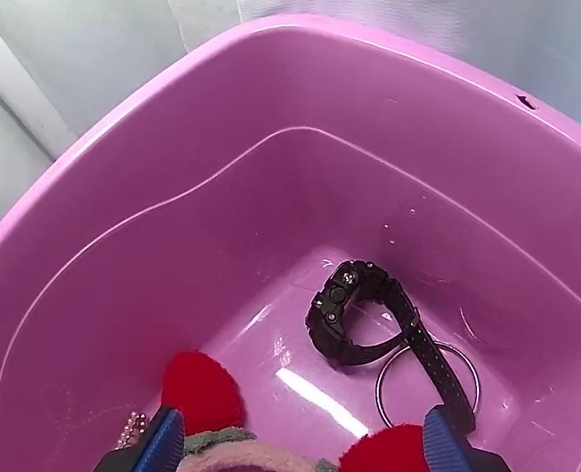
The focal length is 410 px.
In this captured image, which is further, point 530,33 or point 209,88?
point 209,88

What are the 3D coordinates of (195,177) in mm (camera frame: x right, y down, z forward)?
(-50, -32, 211)

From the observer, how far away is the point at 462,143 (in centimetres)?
15.3

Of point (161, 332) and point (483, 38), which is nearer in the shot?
point (483, 38)

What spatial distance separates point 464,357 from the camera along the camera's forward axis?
0.25 metres

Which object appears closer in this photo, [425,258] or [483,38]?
[483,38]

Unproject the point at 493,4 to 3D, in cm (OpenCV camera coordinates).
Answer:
(7.5, -9.5, 12.5)

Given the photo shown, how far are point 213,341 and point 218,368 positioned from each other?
3.3cm

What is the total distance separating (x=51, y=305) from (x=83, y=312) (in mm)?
21

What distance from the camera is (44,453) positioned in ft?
0.67

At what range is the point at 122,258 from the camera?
0.20m

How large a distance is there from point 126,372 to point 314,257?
0.16 meters

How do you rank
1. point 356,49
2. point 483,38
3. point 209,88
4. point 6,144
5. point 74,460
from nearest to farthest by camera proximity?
point 483,38 < point 356,49 < point 209,88 < point 74,460 < point 6,144

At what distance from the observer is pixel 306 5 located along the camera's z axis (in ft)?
0.57

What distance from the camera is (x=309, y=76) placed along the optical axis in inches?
7.60

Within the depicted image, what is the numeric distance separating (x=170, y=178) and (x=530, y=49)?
0.19m

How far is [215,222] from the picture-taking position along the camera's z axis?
0.24 m

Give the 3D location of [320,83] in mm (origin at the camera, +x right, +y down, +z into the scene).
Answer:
(14, -77, 193)

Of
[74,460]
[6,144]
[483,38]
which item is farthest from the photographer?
[6,144]

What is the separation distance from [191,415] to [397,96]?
22.2 centimetres

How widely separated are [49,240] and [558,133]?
0.21 m

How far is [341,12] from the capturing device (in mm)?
164

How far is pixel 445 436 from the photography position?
0.09 metres
